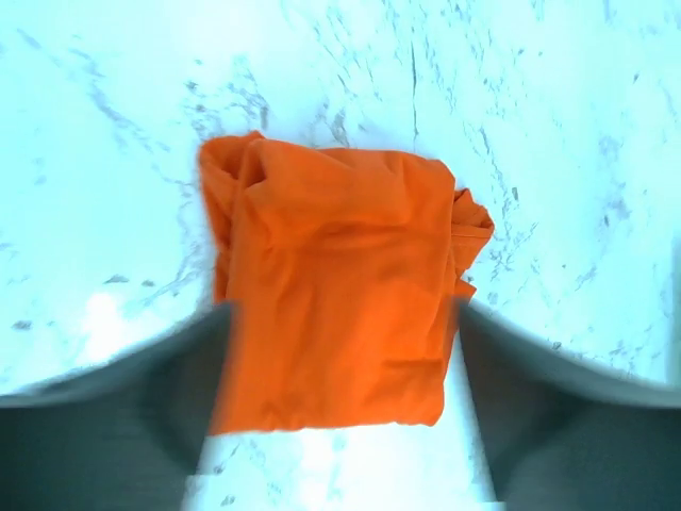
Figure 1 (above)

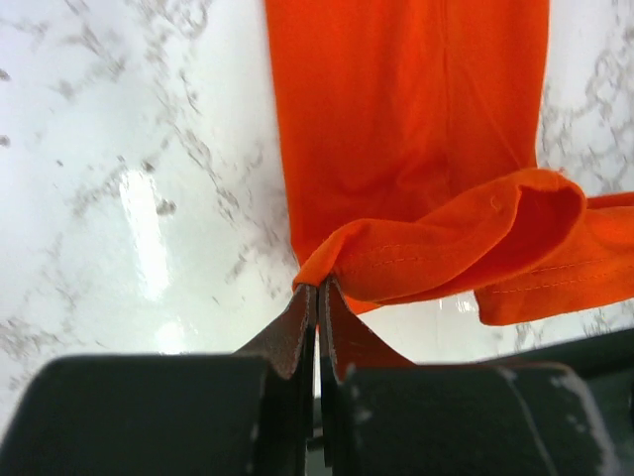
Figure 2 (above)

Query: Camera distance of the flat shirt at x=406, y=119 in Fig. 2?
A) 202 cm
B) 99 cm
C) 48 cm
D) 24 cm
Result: D)
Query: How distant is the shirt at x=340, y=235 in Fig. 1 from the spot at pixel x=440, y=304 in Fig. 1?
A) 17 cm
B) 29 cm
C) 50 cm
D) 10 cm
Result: D)
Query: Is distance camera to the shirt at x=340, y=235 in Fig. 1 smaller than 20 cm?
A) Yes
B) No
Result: B)
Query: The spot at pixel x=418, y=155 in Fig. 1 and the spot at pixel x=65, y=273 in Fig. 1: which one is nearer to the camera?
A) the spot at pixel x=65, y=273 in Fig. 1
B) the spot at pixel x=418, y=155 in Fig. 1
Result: A)
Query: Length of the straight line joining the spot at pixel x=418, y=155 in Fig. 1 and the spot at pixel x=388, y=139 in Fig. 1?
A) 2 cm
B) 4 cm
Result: B)
